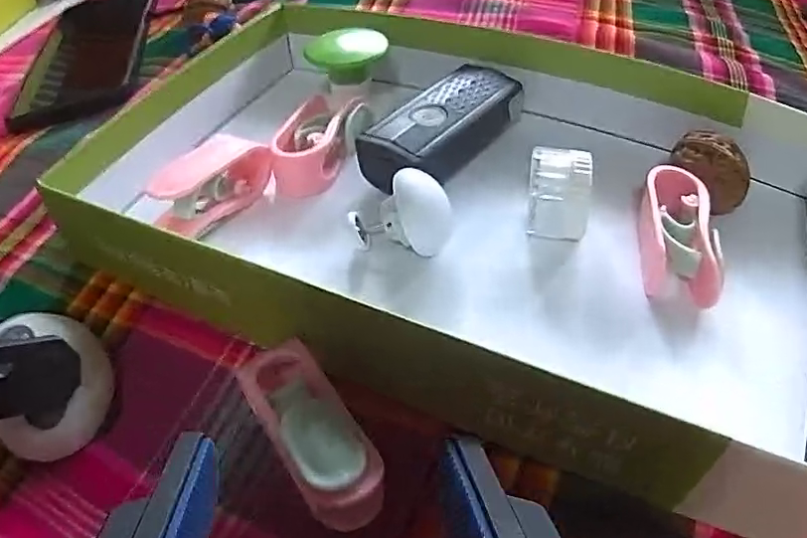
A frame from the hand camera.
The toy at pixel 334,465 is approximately 2cm in width.
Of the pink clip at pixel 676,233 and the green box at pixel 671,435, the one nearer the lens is the green box.
